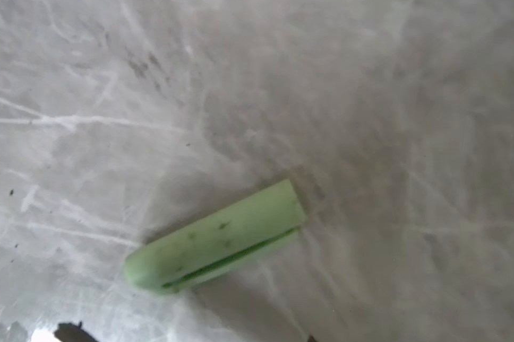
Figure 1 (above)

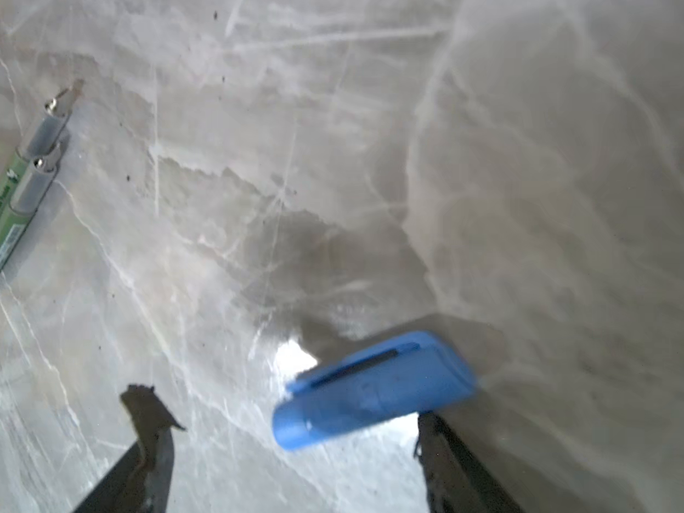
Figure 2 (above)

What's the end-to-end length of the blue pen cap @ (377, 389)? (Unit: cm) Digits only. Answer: 5
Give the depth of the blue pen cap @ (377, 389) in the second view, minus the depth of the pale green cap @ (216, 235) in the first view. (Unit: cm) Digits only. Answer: -2
